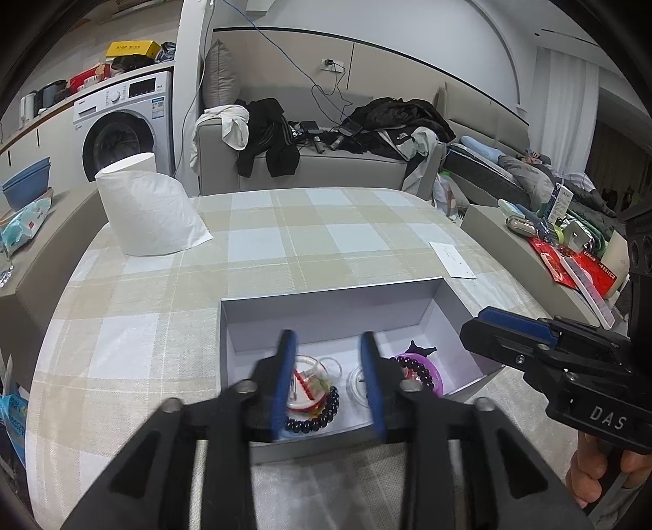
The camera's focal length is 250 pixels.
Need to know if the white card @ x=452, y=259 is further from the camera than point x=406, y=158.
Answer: no
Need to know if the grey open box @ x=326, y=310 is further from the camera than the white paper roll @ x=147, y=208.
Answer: no
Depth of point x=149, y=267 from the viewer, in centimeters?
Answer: about 25.7 centimeters
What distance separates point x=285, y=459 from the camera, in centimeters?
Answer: about 12.9 centimeters
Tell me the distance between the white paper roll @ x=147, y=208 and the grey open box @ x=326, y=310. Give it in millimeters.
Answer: about 256 millimeters
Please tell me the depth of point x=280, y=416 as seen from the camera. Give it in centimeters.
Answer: about 7.4 centimeters
